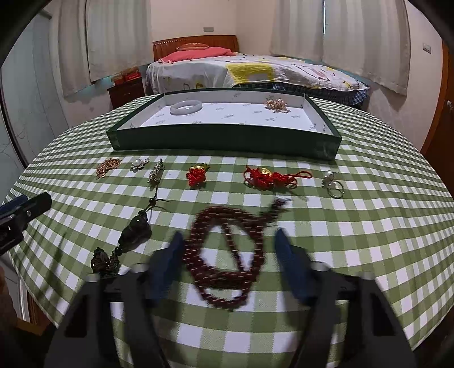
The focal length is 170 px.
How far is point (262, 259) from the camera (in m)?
0.11
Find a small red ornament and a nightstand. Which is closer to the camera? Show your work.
Small red ornament: pixel (196, 177), depth ≈ 16.5 cm
Nightstand: pixel (122, 93), depth ≈ 158.9 cm
Comparison: 16.5 < 158.9
Closer: small red ornament
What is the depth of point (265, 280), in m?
0.10
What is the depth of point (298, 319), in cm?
7.9
